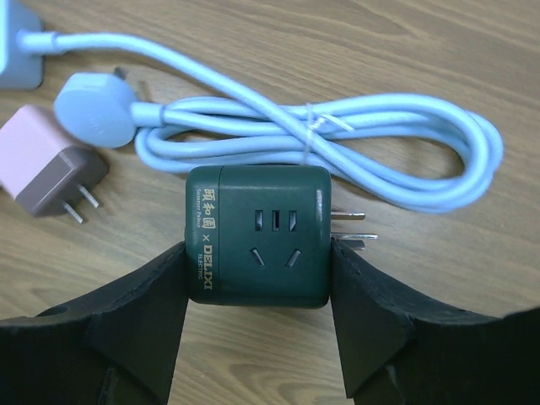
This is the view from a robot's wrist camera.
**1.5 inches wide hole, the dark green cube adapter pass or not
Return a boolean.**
False

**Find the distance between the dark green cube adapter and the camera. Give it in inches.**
~5.1 inches

